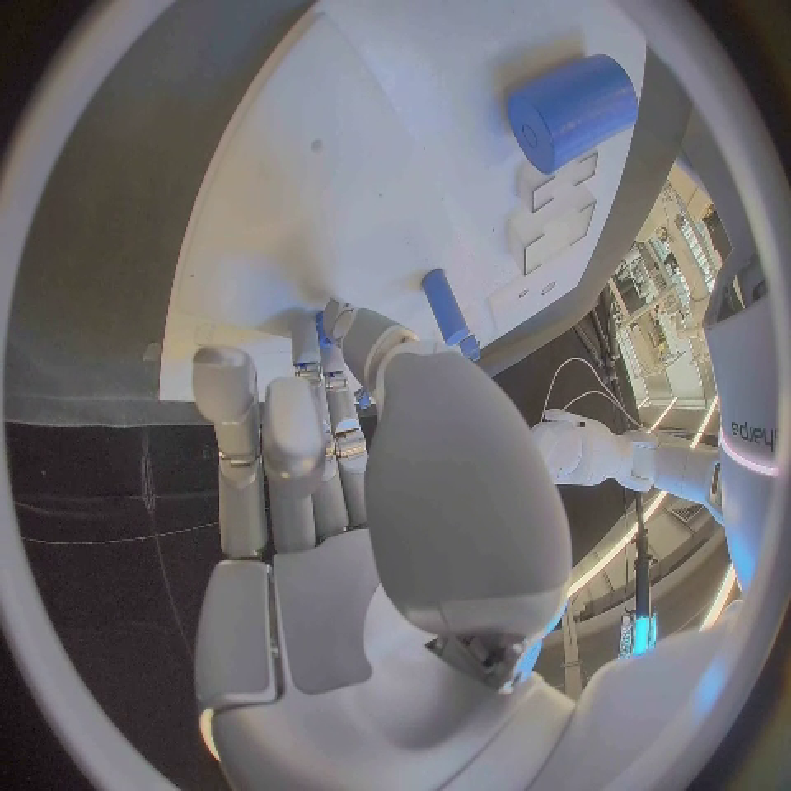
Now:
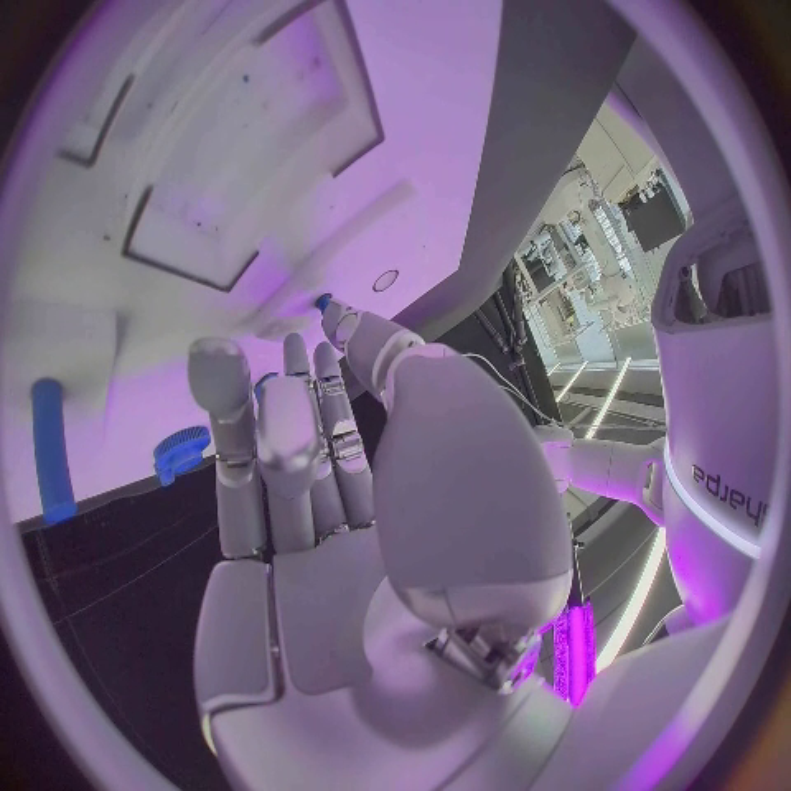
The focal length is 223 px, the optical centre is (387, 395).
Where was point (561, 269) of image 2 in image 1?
[652, 290]
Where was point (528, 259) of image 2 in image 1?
[618, 278]
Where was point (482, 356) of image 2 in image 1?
[579, 368]
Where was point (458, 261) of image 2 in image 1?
[579, 279]
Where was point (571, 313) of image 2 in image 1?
[661, 340]
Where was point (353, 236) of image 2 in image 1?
[548, 263]
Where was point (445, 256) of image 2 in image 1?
[572, 277]
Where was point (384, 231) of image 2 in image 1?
[557, 262]
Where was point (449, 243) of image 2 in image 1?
[577, 269]
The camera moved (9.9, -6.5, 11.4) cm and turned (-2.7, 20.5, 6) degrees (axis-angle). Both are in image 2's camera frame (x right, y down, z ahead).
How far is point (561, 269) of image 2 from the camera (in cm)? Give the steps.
In image 1: (652, 290)
Lens distortion: too large to triangulate
Depth ≈ 279.0 cm
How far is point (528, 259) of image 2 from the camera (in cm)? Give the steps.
In image 1: (618, 278)
Lens distortion: too large to triangulate
Depth ≈ 315.4 cm
